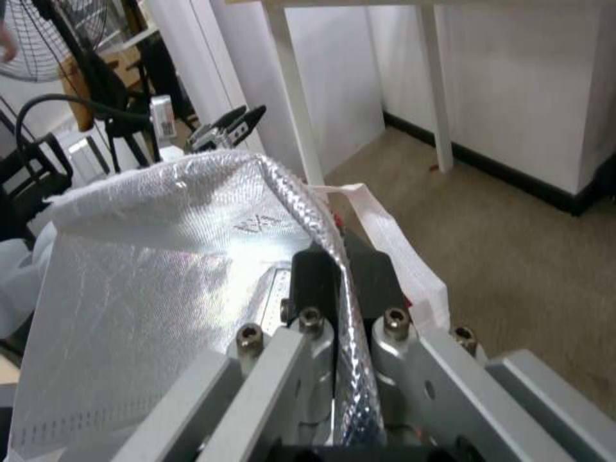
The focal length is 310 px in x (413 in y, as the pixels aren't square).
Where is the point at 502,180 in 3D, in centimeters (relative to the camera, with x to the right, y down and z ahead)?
(68.1, -13.2, 108.4)

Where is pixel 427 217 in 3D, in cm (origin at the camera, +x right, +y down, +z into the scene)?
(43.1, -3.7, 112.3)

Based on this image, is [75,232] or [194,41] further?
[194,41]

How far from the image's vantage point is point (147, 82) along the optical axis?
1.893m

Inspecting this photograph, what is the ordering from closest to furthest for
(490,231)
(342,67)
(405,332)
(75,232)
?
(405,332), (75,232), (490,231), (342,67)

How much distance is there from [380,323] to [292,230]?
67mm

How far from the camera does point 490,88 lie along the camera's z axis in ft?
3.233

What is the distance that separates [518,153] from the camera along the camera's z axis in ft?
3.241

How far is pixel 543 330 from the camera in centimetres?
74.2

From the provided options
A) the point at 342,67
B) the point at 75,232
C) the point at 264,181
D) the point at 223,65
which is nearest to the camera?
the point at 264,181

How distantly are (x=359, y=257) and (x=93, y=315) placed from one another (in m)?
0.154

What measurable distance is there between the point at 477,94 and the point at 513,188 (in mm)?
267

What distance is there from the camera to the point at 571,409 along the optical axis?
65mm

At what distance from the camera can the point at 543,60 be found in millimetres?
808

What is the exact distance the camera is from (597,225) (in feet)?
2.790

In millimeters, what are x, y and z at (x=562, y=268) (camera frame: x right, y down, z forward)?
(675, 75, 817)

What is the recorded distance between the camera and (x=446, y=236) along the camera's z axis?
103.5 cm

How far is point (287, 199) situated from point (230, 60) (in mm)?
1227

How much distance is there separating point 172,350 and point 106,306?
0.135 ft

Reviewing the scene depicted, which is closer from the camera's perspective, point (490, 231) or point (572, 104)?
point (572, 104)

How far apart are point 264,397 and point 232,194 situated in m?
0.092

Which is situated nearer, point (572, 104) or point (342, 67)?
point (572, 104)

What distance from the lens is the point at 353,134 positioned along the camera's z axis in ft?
5.096
